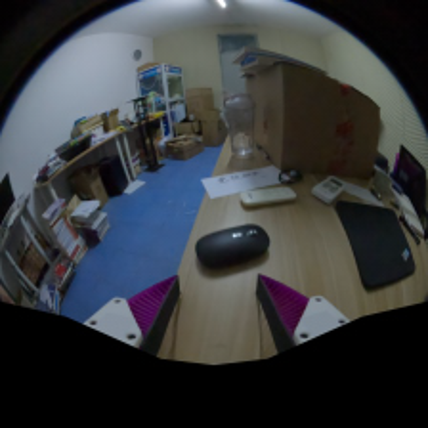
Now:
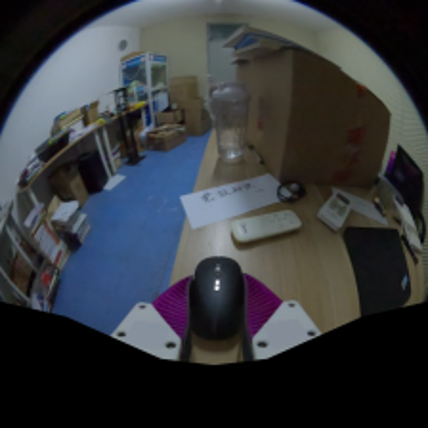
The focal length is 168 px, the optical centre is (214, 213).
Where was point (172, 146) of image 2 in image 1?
[190, 155]
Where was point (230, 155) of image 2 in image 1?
[241, 153]
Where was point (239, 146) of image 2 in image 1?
[249, 145]
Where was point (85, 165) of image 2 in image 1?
[105, 169]
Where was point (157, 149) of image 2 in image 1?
[176, 158]
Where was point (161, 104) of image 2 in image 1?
[178, 115]
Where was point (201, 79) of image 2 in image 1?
[216, 91]
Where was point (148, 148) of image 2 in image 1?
[167, 156]
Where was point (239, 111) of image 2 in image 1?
[247, 116]
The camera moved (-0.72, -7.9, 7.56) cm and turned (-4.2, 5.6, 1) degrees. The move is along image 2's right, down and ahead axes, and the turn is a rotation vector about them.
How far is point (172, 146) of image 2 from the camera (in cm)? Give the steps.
In image 1: (190, 155)
Lens distortion: too large to triangulate
Estimated depth ≈ 232.9 cm
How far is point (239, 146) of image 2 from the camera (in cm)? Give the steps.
In image 1: (249, 145)
Lens distortion: too large to triangulate
Estimated depth ≈ 39.3 cm
